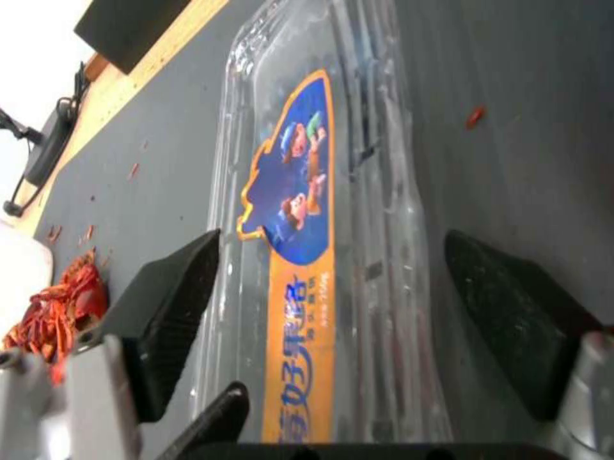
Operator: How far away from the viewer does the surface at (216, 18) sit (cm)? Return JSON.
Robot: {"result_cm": 33.8}
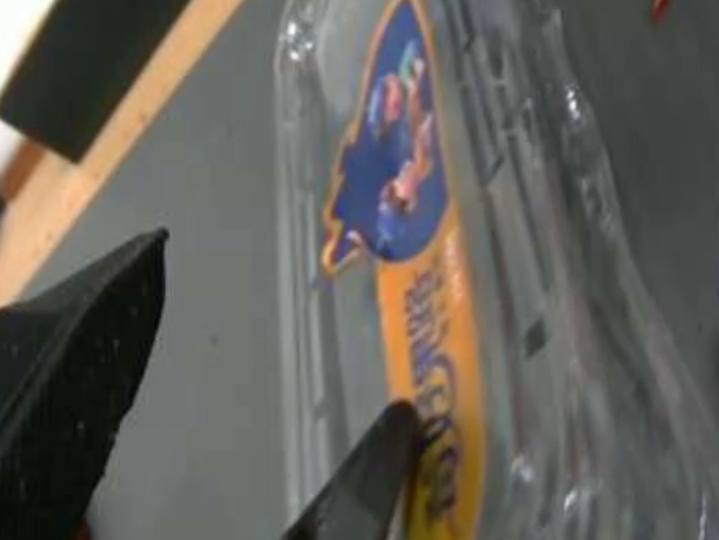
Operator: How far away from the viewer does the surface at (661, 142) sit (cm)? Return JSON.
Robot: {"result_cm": 16.9}
